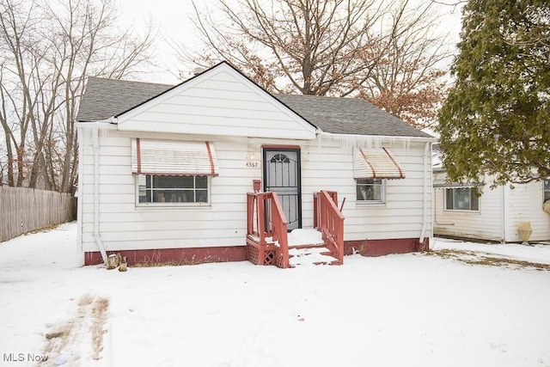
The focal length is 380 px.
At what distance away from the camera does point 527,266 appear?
26.5 ft

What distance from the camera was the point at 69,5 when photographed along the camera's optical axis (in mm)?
20797

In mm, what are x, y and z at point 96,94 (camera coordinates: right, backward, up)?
(-4084, -8656, 2027)

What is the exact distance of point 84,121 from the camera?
6949 mm

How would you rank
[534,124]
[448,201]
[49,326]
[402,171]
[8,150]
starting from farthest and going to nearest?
[8,150] → [448,201] → [402,171] → [534,124] → [49,326]

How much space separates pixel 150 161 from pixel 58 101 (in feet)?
69.2

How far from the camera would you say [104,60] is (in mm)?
22406

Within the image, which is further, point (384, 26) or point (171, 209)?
point (384, 26)

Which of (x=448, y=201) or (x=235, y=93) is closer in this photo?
(x=235, y=93)

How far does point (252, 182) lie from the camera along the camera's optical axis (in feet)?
26.5

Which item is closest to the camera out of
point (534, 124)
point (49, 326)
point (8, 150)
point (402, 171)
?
point (49, 326)

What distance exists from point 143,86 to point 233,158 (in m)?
3.69

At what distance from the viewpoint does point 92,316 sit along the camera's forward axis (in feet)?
14.5

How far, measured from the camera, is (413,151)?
31.0 feet

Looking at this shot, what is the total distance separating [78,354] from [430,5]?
19906 millimetres

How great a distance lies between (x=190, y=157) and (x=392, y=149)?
4.92m

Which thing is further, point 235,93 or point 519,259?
point 519,259

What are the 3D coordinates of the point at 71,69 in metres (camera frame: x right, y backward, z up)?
(-11.18, -20.78, 6.28)

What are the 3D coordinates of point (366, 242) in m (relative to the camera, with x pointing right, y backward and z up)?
(2.18, -8.98, -1.41)

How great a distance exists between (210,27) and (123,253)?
587 inches

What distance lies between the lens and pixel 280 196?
845 cm

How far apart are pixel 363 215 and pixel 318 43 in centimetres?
1213

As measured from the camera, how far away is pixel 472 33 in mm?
7430
